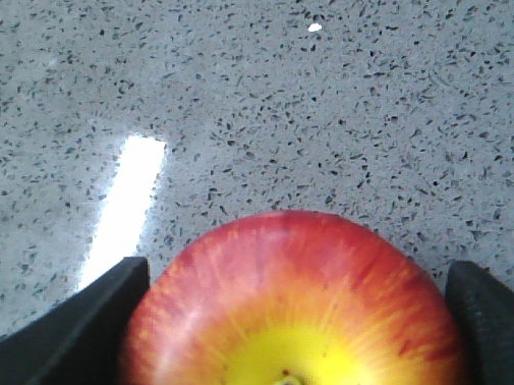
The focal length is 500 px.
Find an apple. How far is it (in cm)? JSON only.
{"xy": [289, 321], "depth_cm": 8.7}
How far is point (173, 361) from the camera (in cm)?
8.7
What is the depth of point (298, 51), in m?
0.180
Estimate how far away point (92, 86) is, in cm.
18.4
